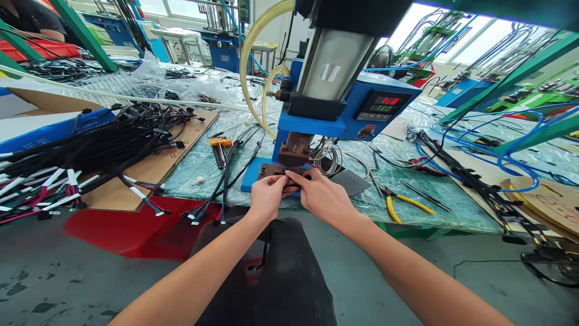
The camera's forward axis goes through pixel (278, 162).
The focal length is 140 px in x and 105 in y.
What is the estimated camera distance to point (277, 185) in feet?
0.888

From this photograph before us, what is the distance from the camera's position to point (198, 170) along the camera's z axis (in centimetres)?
37.3

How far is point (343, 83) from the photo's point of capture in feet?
0.474

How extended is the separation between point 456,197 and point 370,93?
0.536 m

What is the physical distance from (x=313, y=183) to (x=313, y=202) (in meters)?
0.042

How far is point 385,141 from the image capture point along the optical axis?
61.4 cm

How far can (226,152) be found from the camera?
0.434 metres

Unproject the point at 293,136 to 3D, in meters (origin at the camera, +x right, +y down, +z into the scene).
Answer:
(0.024, -0.056, 0.232)

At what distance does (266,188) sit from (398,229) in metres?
1.289

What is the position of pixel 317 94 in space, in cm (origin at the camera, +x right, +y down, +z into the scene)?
(4.3, -9.9, 15.6)

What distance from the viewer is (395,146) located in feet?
1.929

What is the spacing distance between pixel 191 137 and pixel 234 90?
1.903ft

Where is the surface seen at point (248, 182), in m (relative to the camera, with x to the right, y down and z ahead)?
(-0.072, 0.064, 0.337)

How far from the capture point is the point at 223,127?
54.6cm

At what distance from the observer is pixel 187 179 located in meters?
0.346

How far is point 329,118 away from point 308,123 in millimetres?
27

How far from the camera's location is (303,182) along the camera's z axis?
0.269 m
